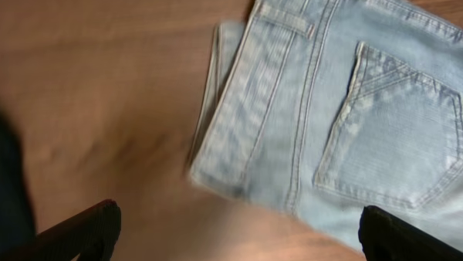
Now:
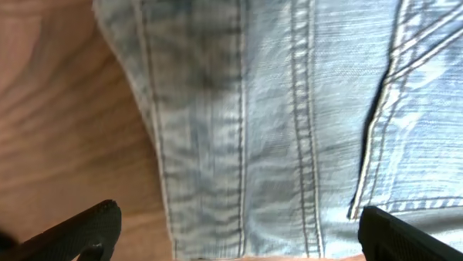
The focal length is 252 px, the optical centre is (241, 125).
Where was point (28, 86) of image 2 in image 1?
[108, 169]
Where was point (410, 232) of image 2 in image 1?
on the gripper
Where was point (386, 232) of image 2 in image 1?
on the gripper
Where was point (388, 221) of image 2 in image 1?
on the gripper
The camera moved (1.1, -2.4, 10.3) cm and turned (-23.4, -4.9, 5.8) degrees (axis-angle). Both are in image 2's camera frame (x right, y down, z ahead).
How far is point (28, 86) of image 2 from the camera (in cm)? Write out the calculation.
In image 1: (108, 169)
Lens distortion: small
Corrected for the turn = (108, 169) rotated by (23.4, 4.9, -5.8) degrees = (134, 77)
Shift in x = 134 - 28 = 106 px
Pixels from centre = 134 - 241 = -107 px
Depth = (focal length * move right - pixels from centre * move ahead) / shift = (252 * 1.1 - (-107) * 10.3) / 106 = (277.2 - (-1102.1)) / 106 = 1379.3 / 106 = 13.0 cm
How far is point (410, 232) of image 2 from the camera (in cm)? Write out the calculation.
In image 1: it moves with the camera, so can't triangulate
Depth ≈ 7.1 cm
